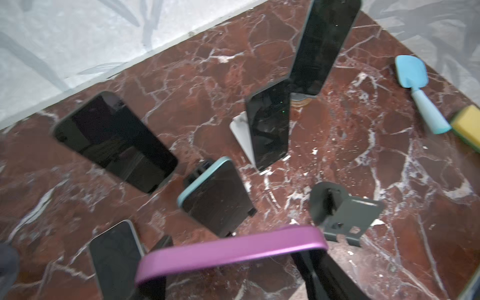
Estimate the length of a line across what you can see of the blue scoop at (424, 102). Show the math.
Actual span ≈ 19.9 cm
Opposite edges: (404, 55), (437, 133)
Span in the image = √((437 − 404)² + (133 − 55)²) = 85 px
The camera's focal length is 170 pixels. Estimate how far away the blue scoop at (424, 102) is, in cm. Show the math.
Distance from the camera = focal length × actual span / span in the image = 170 × 19.9 / 85 = 39.8 cm
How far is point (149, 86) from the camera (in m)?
0.380
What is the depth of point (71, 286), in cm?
26.0
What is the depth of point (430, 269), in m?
0.288
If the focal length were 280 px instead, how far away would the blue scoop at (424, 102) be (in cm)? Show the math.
Distance from the camera = focal length × actual span / span in the image = 280 × 19.9 / 85 = 65.6 cm
